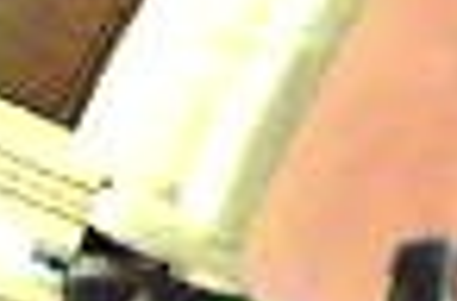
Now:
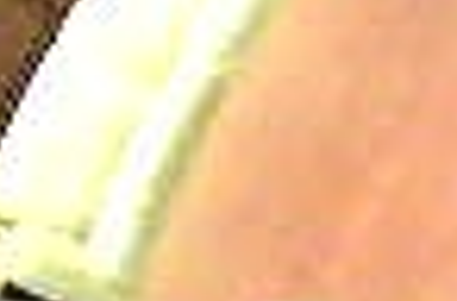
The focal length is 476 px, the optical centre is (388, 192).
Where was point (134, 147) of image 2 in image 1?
[220, 115]
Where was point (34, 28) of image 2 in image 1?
[107, 3]
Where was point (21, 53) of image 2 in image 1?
[95, 27]
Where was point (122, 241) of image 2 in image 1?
[217, 200]
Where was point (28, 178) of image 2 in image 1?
[116, 145]
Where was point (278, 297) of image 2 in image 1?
[404, 235]
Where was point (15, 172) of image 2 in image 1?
[100, 140]
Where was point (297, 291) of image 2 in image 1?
[422, 228]
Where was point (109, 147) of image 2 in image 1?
[195, 115]
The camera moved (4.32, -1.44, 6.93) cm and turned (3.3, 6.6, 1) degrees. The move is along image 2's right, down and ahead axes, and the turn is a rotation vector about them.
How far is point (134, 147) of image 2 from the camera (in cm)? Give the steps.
In image 1: (220, 115)
Lens distortion: too large to triangulate
Depth ~ 103.1 cm
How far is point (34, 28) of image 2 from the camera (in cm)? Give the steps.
In image 1: (107, 3)
Lens distortion: too large to triangulate
Depth ~ 188.1 cm
